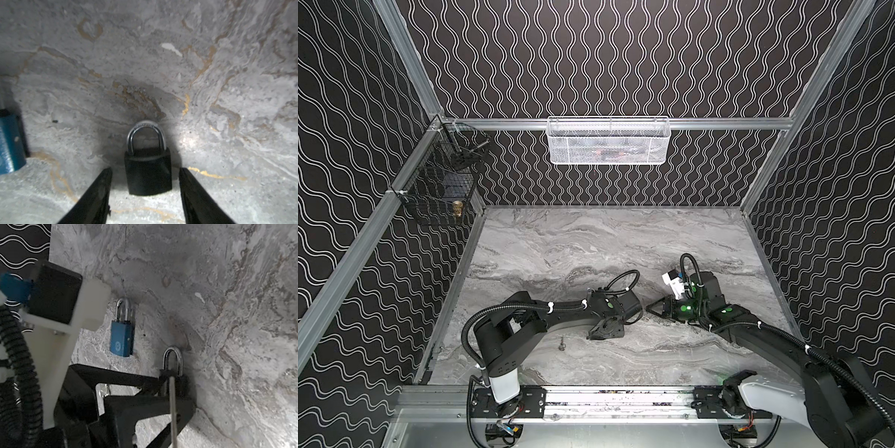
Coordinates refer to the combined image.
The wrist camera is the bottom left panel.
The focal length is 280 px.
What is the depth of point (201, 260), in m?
0.228
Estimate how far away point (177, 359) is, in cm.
25.2
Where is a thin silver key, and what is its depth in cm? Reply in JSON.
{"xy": [173, 429], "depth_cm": 19.9}
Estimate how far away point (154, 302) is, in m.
0.283
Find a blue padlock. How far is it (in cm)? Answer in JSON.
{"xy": [123, 339], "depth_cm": 30.9}
